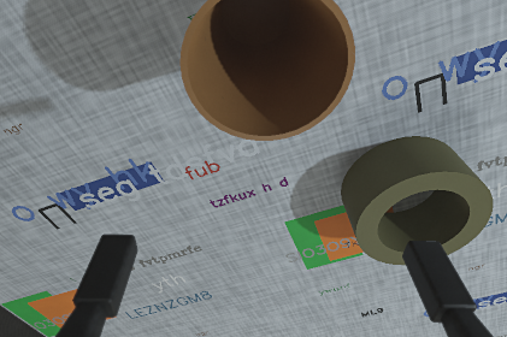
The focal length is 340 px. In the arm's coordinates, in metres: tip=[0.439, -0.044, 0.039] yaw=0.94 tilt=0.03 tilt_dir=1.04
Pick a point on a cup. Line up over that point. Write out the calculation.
Cup: at (267, 57)
Spot straight below the gripper: (253, 85)
Error right in the picture ≈ 0.011 m
Error up in the picture ≈ 0.005 m
Picture right, in the arm's axes = (cos(yaw), sin(yaw)) = (cos(0.94), sin(0.94)) = (0.590, 0.808)
Picture up, in the arm's axes = (-sin(yaw), cos(yaw)) = (-0.808, 0.590)
Move = error right × picture right + error up × picture up = 0.011 × (0.590, 0.808) + 0.005 × (-0.808, 0.590) = (0.002, 0.012) m
Target = tip + move = (0.439, -0.044) + (0.002, 0.012) = (0.441, -0.032) m
Length of the move = √(0.002² + 0.012²) = 0.012 m
Already lined up (within 0.02 m)? 0.012 < 0.02, so yes
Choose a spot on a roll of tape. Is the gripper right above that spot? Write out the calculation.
Roll of tape: at (407, 176)
Spot straight below the gripper: (253, 85)
Error right in the picture ≈ 0.122 m
Error up in the picture ≈ -0.081 m
Picture right, in the arm's axes = (cos(yaw), sin(yaw)) = (cos(0.94), sin(0.94)) = (0.590, 0.808)
Picture up, in the arm's axes = (-sin(yaw), cos(yaw)) = (-0.808, 0.590)
Move = error right × picture right + error up × picture up = 0.122 × (0.590, 0.808) + (-0.081) × (-0.808, 0.590) = (0.137, 0.051) m
Target = tip + move = (0.439, -0.044) + (0.137, 0.051) = (0.576, 0.007) m
Length of the move = √(0.137² + 0.051²) = 0.146 m
Lined up (within 0.02 m)? 0.146 ≥ 0.02, so no
